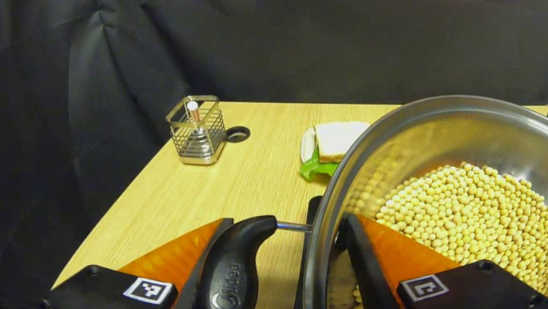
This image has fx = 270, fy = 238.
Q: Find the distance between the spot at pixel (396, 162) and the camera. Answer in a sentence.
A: Its depth is about 18.4 cm.
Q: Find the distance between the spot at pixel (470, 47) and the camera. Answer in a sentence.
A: Its depth is about 43.0 cm.
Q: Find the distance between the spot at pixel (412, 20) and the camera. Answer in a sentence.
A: Its depth is about 45.0 cm.
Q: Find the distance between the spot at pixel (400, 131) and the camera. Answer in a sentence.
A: Its depth is about 16.6 cm.
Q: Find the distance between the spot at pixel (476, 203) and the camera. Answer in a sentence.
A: Its depth is about 17.1 cm.
